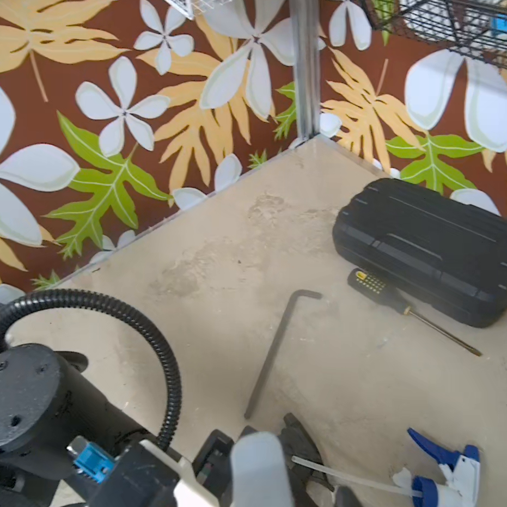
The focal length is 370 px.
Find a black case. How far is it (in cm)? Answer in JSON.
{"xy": [440, 247], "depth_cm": 48.1}
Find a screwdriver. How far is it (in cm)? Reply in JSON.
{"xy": [364, 281], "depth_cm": 52.8}
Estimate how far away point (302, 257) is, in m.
0.604
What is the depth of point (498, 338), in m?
0.472
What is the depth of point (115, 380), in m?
0.532
